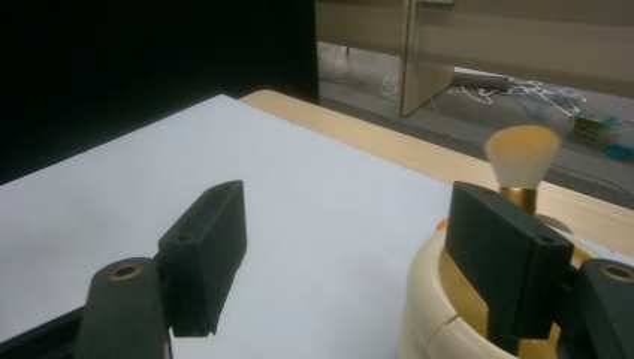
Report the depth value at point column 316, row 102. Round it. In this image, the depth of point column 316, row 102 is roughly 1.55 metres.
Report the depth value at point column 558, row 32. Round it. In this image, the depth of point column 558, row 32 is roughly 1.29 metres.
Report the depth value at point column 512, row 310. Round it. In this image, the depth of point column 512, row 310 is roughly 0.07 metres.
Report the depth value at point column 241, row 337. Round it. In this image, the depth of point column 241, row 337 is roughly 0.24 metres.
Report the depth value at point column 579, row 204. Round it. In this image, the depth of point column 579, row 204 is roughly 0.35 metres.
Report the depth value at point column 132, row 133. Round it. In this image, the depth of point column 132, row 133 is roughly 0.52 metres.
From this vantage point, how far off is point column 287, row 136? Round it. The distance between the lens and point column 287, row 136 is 0.47 metres.
I want to know how far point column 287, row 136 is from point column 241, row 337. Round it. In the real scene, point column 287, row 136 and point column 241, row 337 are separated by 0.29 metres, point to point.
